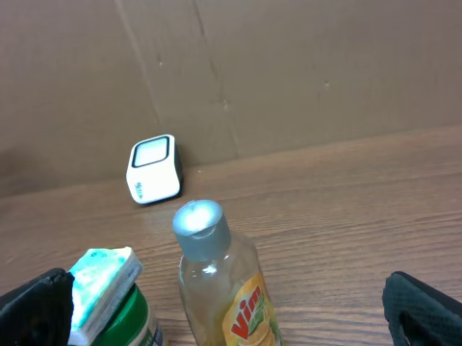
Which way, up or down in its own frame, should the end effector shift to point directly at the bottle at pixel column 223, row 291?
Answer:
down
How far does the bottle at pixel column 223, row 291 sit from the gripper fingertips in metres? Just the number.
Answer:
0.098
